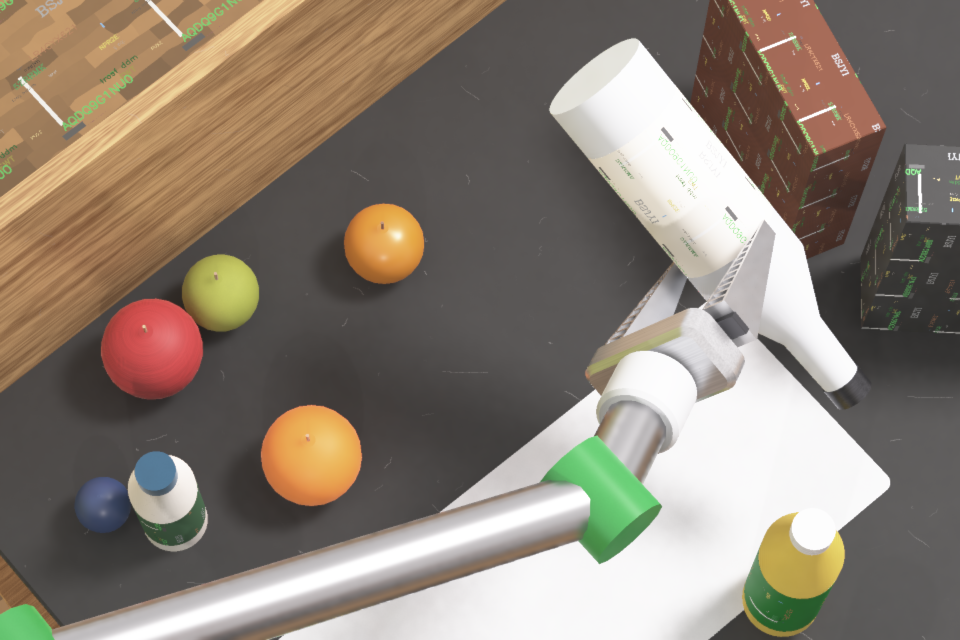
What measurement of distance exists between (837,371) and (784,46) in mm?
257

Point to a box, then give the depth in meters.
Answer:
(789, 112), 1.639 meters

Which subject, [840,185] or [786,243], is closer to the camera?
[786,243]

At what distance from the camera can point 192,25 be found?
2.888 metres

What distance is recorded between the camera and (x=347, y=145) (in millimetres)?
1856

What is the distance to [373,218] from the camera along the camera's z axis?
1.767 metres

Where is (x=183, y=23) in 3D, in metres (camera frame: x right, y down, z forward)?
(-0.383, -0.383, 2.889)

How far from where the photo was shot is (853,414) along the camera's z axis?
5.792ft

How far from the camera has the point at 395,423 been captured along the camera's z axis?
176.2 centimetres

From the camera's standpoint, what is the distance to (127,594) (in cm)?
170.8

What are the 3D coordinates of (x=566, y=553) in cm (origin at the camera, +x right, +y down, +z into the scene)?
(6.6, 17.9, 171.9)

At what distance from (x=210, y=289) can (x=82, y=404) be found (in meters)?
0.139

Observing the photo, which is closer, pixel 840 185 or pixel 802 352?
pixel 802 352

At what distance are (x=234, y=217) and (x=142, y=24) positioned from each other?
1125 millimetres

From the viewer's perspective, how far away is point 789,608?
162.2 cm

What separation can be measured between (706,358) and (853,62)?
22.22 inches

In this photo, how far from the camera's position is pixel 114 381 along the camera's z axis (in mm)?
1734

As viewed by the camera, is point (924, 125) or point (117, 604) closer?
point (117, 604)
